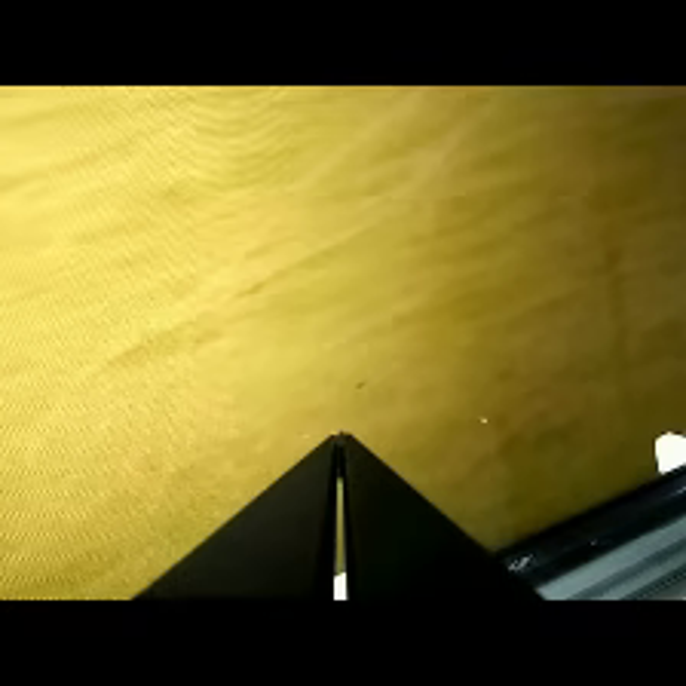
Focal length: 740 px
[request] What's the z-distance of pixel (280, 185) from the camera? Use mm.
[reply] 307 millimeters
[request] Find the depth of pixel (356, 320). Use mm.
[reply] 328 millimeters
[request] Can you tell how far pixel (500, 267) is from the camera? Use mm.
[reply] 356 millimeters
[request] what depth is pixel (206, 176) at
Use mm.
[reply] 295 millimeters
